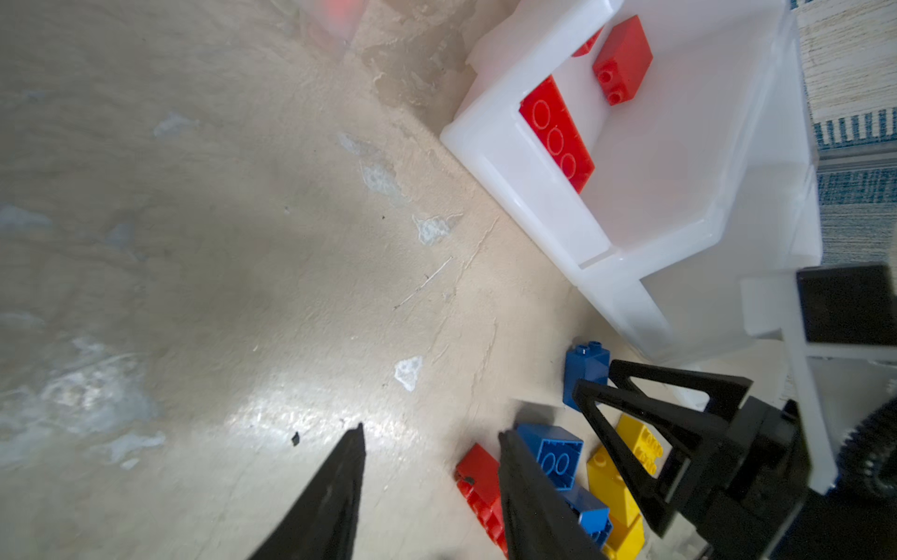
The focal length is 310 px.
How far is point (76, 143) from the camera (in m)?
0.094
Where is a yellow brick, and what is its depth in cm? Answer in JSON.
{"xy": [608, 488], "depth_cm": 25.3}
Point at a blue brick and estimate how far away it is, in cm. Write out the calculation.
Pixel: (587, 364)
Edge pixels: (564, 373), (607, 379)
Apparent span = sqrt((607 - 564)^2 + (379 - 373)^2) = 43 px
Actual span: about 3.2 cm
Distance = focal length * actual span / apparent span = 310 * 3.2 / 43 = 23.1 cm
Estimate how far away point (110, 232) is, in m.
0.100
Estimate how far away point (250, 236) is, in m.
0.120
